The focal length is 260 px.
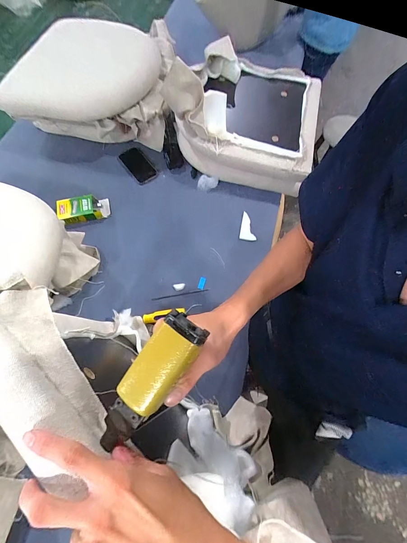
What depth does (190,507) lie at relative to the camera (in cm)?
21.1

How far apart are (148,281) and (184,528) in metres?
0.614

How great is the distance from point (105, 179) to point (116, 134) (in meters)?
0.159

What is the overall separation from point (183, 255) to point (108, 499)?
25.62 inches

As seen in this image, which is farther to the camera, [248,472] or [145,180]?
[145,180]

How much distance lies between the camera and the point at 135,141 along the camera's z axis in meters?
0.944

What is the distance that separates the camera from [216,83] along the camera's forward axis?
79.8cm

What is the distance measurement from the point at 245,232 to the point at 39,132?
885 millimetres

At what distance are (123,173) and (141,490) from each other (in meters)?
0.946

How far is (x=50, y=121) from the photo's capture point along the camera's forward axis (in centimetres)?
96.0

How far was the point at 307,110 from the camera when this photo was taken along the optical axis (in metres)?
0.815

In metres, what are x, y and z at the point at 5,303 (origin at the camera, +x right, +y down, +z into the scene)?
(-0.211, 0.034, 0.279)

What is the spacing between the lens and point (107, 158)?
962 millimetres

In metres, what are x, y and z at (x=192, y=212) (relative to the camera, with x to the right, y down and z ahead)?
(-0.036, -0.191, 0.856)

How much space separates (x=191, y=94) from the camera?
69.9 cm

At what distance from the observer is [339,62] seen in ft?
5.077

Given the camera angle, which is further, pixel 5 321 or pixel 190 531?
pixel 5 321

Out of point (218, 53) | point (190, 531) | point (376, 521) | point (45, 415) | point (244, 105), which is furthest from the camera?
point (376, 521)

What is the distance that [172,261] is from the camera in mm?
799

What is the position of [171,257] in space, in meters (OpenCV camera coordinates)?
(-0.099, -0.044, 0.807)

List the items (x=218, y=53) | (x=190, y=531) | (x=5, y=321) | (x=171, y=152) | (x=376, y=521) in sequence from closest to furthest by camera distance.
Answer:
(x=190, y=531)
(x=5, y=321)
(x=218, y=53)
(x=171, y=152)
(x=376, y=521)

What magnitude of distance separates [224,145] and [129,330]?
0.573 metres

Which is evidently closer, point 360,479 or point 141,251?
point 141,251
